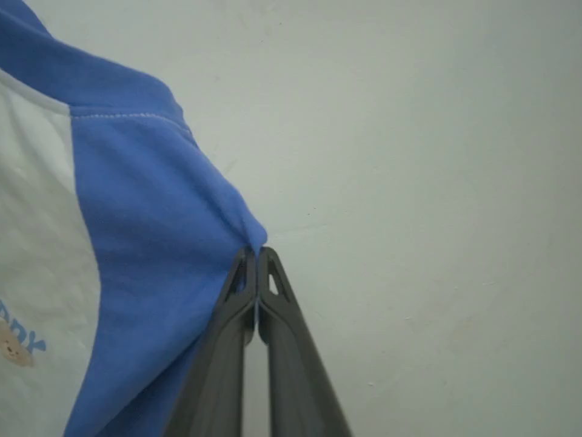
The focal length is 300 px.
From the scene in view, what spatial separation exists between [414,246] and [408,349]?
0.07 metres

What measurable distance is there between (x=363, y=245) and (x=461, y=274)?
0.07 m

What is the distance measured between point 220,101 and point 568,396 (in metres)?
0.32

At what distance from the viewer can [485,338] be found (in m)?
0.21

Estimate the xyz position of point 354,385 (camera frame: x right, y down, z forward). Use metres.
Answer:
(0.046, 0.122, 0.225)

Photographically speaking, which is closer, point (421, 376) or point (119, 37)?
point (119, 37)

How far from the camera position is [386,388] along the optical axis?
224mm

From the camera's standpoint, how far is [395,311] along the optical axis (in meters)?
0.21

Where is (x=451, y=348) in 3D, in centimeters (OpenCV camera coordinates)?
(11.0, 8.9, 21.6)

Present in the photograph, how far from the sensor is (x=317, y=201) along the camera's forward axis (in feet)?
0.65

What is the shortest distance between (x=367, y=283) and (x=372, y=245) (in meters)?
0.03

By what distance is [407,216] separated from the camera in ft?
0.65

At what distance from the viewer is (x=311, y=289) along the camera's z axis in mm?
210

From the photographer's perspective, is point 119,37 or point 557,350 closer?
point 119,37

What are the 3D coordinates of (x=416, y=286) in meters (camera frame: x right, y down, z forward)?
(0.082, 0.045, 0.207)

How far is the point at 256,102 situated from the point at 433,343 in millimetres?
201

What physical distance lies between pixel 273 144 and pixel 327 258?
83mm

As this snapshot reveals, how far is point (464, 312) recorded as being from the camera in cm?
21.1

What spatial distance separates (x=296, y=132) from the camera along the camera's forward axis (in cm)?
18.9

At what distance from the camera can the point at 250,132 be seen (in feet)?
0.62
